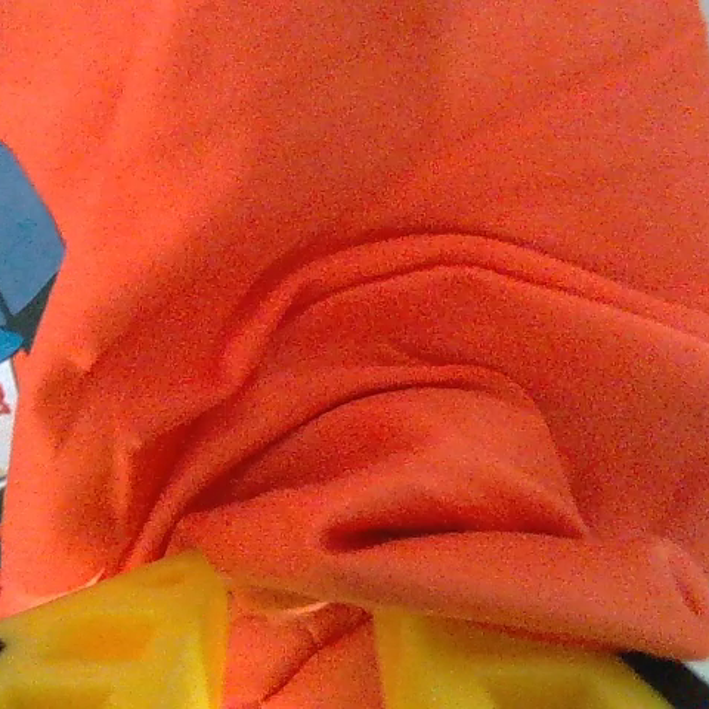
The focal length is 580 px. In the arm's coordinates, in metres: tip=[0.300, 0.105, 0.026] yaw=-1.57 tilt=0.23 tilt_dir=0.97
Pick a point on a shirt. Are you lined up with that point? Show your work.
Shirt: at (415, 220)
Where the gripper would land: (299, 575)
Error right in the image ~ 0.015 m
Error up in the image ~ 0.055 m
Image right, in the arm's axes = (cos(yaw), sin(yaw)) = (cos(-1.57), sin(-1.57)) = (0.001, -1.000)
Image up, in the arm's axes = (-sin(yaw), cos(yaw)) = (1.000, 0.001)
Move = error right * image right + error up * image up = 0.015 * (0.001, -1.000) + 0.055 * (1.000, 0.001) = (0.055, -0.015) m
Goal = tip + move = (0.300, 0.105) + (0.055, -0.015) = (0.355, 0.090) m
Distance to move = sqrt(0.055**2 + (-0.015)**2) = 0.057 m
Lined up (within 0.02 m)? 0.057 >= 0.02, so no
